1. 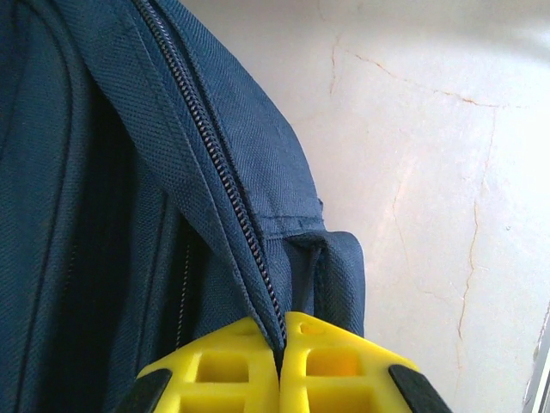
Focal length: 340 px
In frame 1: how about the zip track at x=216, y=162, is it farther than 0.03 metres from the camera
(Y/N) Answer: Y
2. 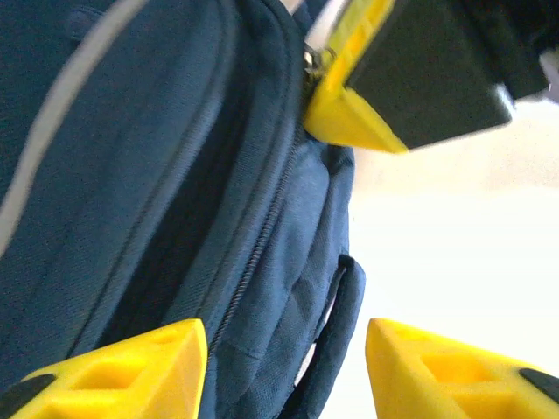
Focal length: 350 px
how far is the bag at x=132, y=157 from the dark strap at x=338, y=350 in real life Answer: 0.147 metres
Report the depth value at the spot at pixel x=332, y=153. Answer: 0.162 metres
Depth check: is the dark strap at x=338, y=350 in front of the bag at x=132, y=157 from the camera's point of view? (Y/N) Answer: N
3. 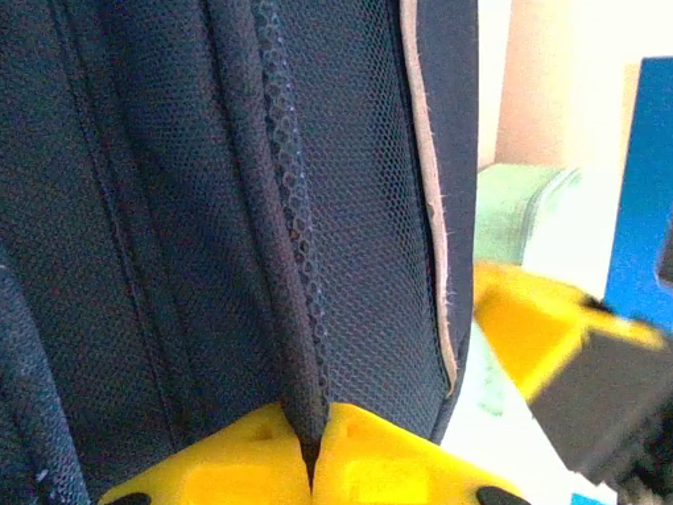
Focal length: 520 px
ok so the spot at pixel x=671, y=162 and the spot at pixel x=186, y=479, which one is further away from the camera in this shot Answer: The spot at pixel x=671, y=162
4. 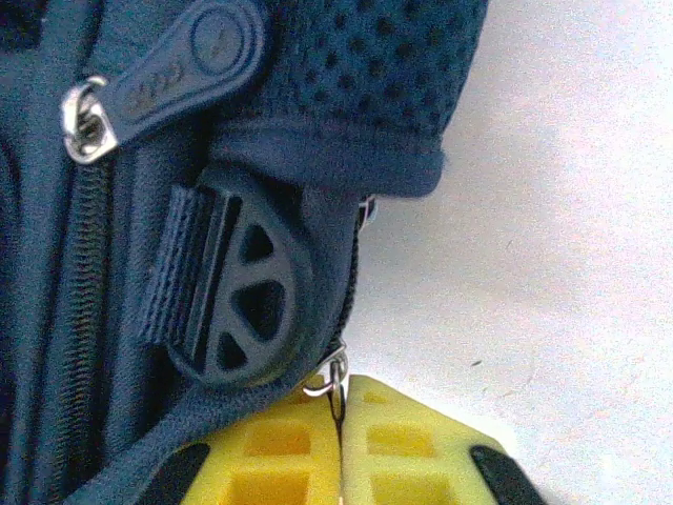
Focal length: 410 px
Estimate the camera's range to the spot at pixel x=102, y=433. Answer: 0.072 metres
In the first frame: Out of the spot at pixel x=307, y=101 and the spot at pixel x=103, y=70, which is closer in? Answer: The spot at pixel x=103, y=70
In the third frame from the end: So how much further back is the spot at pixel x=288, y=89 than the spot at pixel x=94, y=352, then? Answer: 0.047 metres
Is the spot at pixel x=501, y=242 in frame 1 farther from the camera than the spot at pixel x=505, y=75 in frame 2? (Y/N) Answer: Y
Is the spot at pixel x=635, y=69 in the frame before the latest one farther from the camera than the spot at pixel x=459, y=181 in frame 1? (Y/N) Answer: Y
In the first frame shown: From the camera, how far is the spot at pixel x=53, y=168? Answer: 0.099 metres
